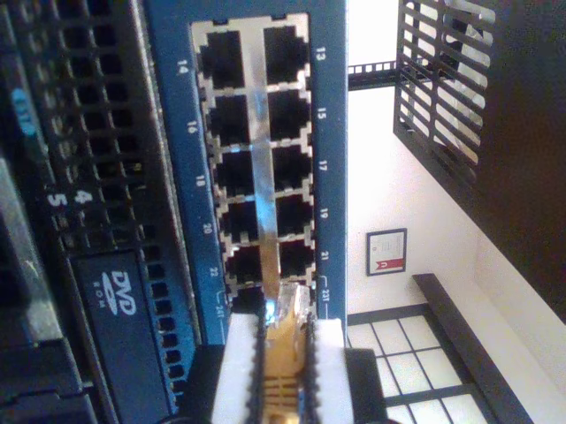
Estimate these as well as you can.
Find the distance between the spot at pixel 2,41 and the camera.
102 millimetres
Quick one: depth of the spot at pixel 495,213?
394 millimetres
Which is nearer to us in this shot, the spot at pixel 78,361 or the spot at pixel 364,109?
the spot at pixel 78,361
